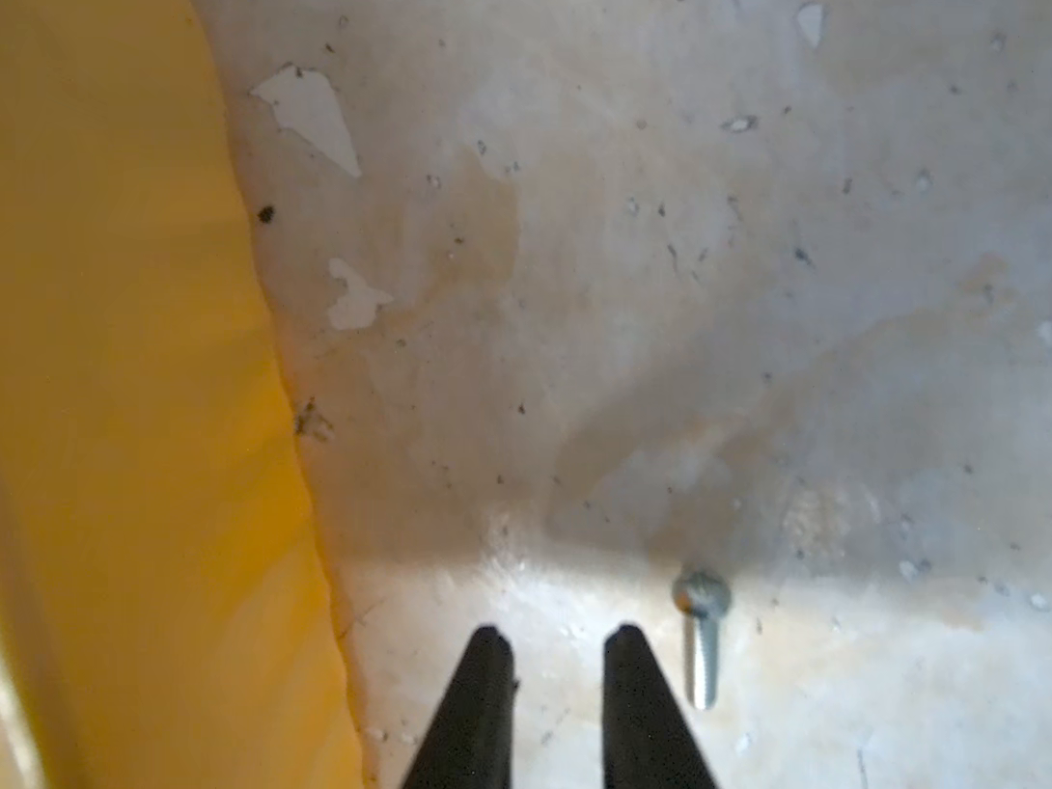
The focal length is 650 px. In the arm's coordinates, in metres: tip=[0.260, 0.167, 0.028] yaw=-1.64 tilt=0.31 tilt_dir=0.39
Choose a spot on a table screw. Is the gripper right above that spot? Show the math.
Table screw: pixel (700, 641)
Where the gripper would land: (540, 580)
Offset right in the image ≈ 0.029 m
Offset up in the image ≈ -0.009 m
Image right, in the arm's axes = (cos(yaw), sin(yaw)) = (cos(-1.64), sin(-1.64)) = (-0.069, -0.998)
Image up, in the arm's axes = (-sin(yaw), cos(yaw)) = (0.998, -0.069)
Move = offset right · image right + offset up · image up = 0.029 · (-0.069, -0.998) + (-0.009) · (0.998, -0.069) = (-0.011, -0.028) m
Target = tip + move = (0.260, 0.167) + (-0.011, -0.028) = (0.249, 0.139) m
Distance to move = √((-0.011)² + (-0.028)²) = 0.030 m
Lined up (within 0.02 m)? 0.030 ≥ 0.02, so no
